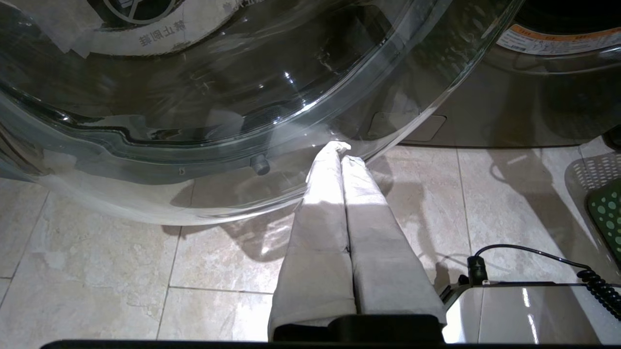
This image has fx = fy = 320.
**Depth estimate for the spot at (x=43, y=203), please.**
Roughly 29.2 inches

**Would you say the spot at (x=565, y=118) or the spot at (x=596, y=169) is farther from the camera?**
The spot at (x=596, y=169)

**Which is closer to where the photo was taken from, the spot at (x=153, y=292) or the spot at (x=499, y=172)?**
The spot at (x=153, y=292)

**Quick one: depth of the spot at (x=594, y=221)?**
Roughly 28.9 inches

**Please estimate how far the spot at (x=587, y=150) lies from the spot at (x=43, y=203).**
Roughly 53.0 inches

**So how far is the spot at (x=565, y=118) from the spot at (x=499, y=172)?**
Roughly 6.9 inches

